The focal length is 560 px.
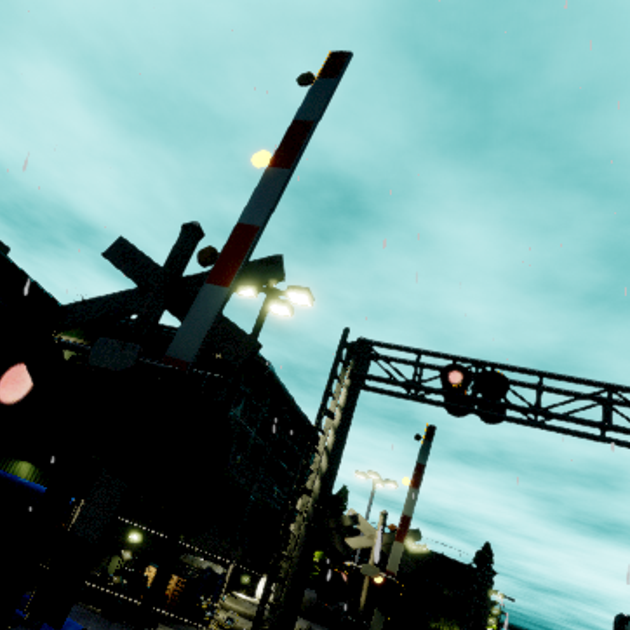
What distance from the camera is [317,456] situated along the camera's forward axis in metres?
14.2

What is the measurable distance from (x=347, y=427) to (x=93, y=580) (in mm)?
15262

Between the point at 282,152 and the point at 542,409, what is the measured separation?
32.8 feet

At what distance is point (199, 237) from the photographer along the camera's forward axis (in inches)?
185

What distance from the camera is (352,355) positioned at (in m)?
14.8

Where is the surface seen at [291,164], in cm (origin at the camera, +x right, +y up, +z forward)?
(-22, 136, 484)

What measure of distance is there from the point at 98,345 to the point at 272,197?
1.85 meters

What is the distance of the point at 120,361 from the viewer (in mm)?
4042

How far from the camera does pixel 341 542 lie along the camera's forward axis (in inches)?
526

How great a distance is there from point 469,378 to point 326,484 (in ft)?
13.3

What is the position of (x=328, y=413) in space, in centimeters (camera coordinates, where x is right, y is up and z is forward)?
(27, -230, 1389)

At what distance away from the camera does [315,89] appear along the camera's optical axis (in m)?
5.29

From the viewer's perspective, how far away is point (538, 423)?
13364 mm

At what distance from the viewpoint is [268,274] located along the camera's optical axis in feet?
14.6

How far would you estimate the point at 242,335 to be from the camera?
168 inches

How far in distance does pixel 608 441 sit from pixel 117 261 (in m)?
11.8

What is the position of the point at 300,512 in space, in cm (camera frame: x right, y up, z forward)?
(-39, -448, 1346)

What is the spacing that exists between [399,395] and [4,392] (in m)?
11.4
